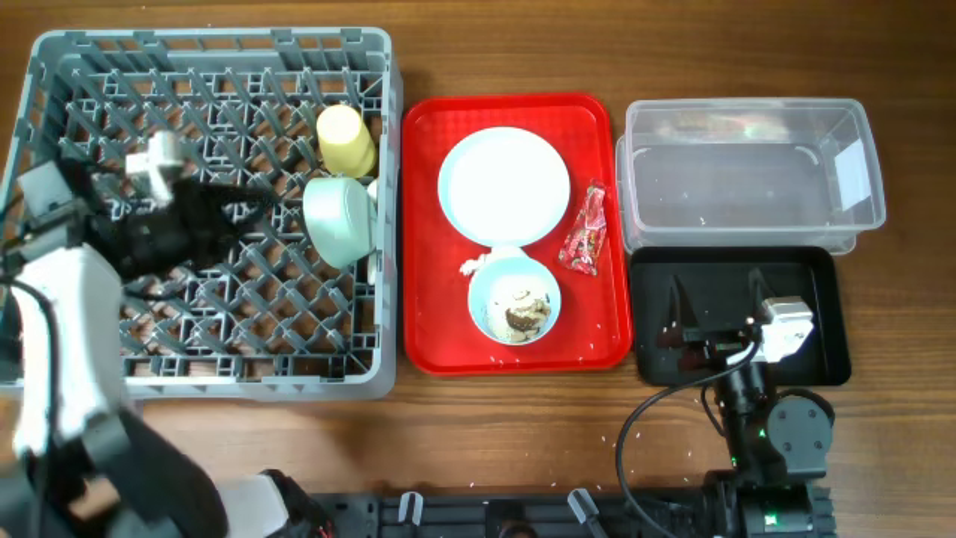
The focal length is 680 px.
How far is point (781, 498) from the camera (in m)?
0.643
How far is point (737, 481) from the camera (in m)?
0.651
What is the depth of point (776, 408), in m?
0.596
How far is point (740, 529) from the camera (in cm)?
63.9
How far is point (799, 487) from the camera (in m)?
0.660
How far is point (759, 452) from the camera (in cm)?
62.3
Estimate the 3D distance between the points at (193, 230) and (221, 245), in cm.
3.3
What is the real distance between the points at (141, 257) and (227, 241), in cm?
8.0
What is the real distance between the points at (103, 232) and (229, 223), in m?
0.146
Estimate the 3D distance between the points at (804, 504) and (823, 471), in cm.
7.8
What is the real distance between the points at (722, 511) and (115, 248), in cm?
59.5
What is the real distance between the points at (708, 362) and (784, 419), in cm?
11.4
